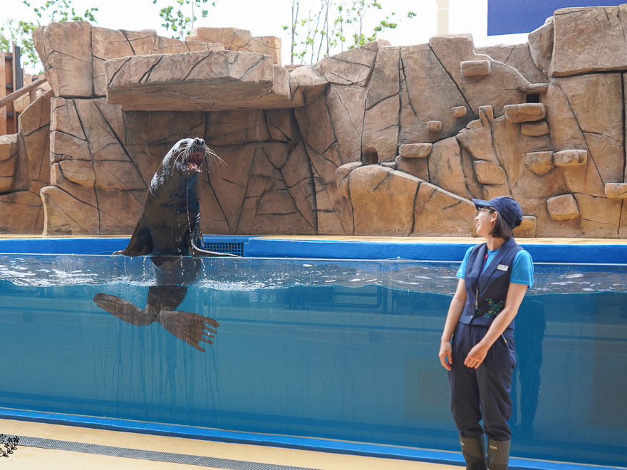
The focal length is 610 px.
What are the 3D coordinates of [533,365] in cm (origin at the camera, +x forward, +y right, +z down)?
(313, 112, 66)

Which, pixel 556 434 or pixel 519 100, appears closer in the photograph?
pixel 556 434

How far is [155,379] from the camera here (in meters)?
3.54

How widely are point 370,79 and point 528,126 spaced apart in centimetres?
232

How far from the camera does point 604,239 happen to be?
23.7 ft

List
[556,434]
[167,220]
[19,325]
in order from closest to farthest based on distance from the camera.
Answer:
[556,434] < [19,325] < [167,220]

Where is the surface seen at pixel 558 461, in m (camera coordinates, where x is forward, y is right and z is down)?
(3.00, 1.19, 1.10)

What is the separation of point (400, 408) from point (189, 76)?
5.76 meters

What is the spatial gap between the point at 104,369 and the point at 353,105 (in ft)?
20.6

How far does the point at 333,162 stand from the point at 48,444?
21.9 ft

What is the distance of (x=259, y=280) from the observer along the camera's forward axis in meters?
3.78

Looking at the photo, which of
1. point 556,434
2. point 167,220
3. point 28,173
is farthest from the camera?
point 28,173

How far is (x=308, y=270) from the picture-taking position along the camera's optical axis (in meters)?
3.71

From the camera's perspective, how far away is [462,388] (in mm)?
2361

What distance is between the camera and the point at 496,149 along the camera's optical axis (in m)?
8.18

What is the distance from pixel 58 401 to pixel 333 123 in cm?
636

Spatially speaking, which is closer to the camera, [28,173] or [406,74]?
[406,74]

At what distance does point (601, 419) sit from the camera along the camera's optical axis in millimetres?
2991

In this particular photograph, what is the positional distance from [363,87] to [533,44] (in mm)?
2343

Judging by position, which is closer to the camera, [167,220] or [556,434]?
[556,434]

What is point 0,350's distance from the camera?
12.7 feet

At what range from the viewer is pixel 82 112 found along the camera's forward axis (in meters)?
9.56

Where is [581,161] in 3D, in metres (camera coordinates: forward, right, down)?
(7.65, 3.31, -0.91)
